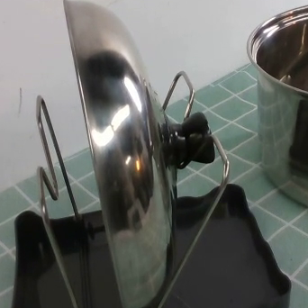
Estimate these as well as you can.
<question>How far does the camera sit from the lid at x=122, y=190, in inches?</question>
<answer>11.7 inches</answer>
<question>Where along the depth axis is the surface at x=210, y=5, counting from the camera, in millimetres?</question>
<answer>685 millimetres</answer>
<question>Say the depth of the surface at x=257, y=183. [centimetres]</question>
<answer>55.4 centimetres</answer>
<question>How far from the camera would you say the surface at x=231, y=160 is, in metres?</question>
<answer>0.593 metres</answer>
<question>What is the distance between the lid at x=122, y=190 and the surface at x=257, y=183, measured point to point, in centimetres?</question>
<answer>28.5 centimetres</answer>
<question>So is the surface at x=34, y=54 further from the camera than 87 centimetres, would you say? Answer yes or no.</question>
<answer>no</answer>
